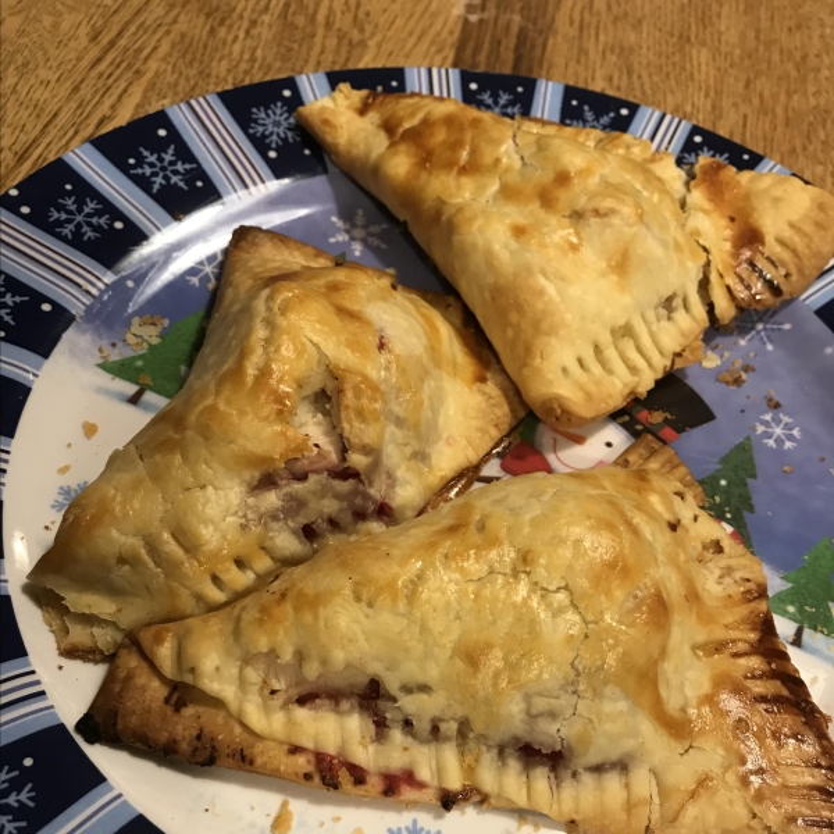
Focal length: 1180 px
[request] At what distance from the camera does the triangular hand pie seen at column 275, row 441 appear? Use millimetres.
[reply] ~300 mm
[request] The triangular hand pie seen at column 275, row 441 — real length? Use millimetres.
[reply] ~135 mm
